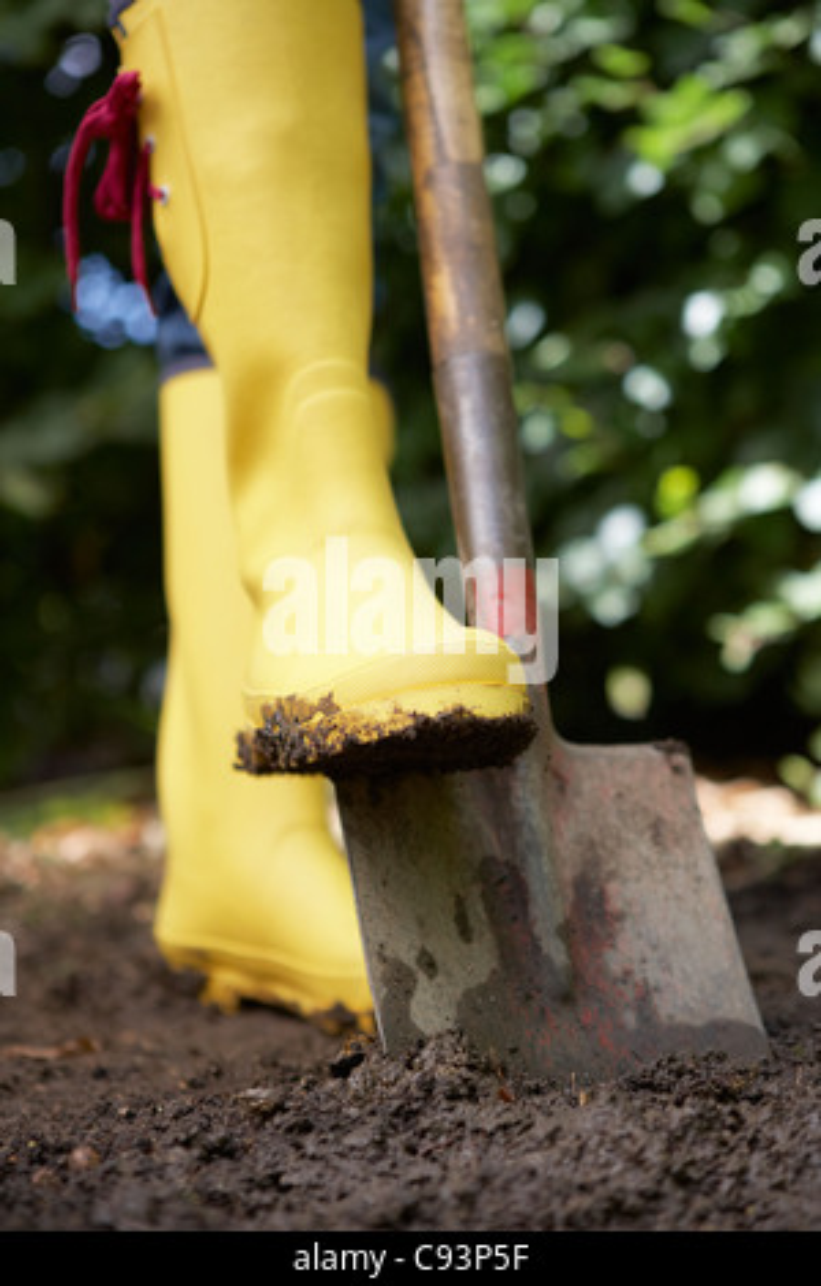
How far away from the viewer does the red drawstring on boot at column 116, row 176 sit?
41.5in

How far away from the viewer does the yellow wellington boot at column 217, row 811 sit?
47.3in

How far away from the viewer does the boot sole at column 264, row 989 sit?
47.3in

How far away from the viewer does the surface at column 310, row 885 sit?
45.3in

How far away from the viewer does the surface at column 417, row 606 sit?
37.3in

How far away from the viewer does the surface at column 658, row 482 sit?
63.9in

